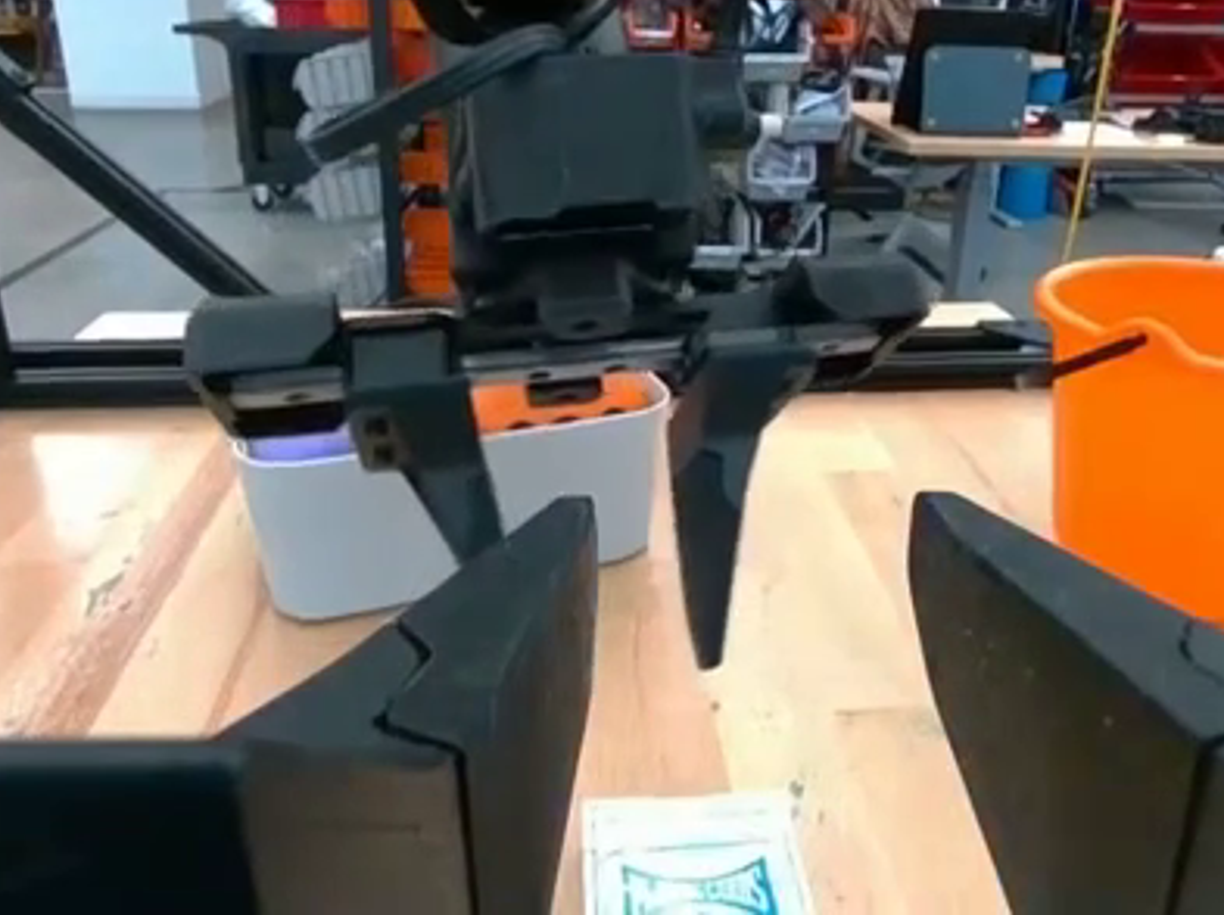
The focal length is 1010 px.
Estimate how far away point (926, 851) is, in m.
0.329
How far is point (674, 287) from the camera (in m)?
0.260
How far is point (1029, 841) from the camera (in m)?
0.079
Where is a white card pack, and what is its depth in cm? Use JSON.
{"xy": [686, 854], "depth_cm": 32.5}
